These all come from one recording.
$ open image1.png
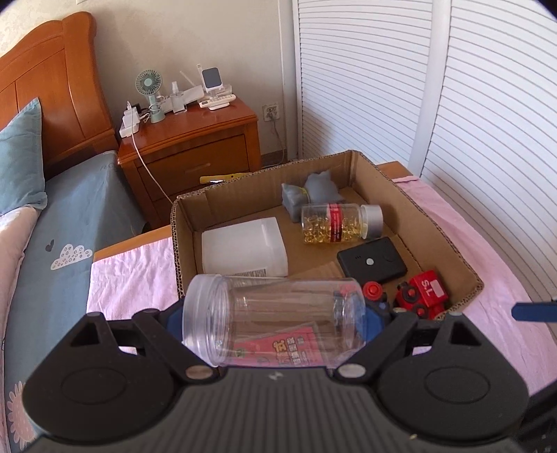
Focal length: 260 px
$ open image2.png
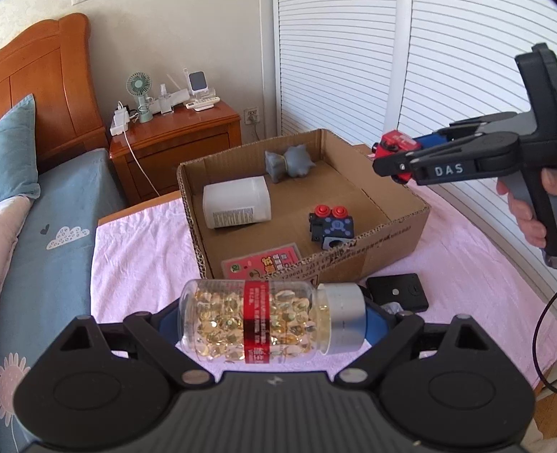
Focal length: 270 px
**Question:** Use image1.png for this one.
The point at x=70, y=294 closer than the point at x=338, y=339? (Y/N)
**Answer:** N

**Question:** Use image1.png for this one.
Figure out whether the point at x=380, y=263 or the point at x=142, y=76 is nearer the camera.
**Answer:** the point at x=380, y=263

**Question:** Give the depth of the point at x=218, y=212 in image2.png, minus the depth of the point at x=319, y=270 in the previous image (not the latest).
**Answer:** 4.5 cm

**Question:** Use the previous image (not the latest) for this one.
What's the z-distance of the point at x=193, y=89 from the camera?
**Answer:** roughly 89.5 cm

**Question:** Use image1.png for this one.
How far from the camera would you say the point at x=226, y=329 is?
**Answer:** roughly 11.3 cm

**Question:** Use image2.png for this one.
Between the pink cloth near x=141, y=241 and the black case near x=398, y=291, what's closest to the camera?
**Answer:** the black case

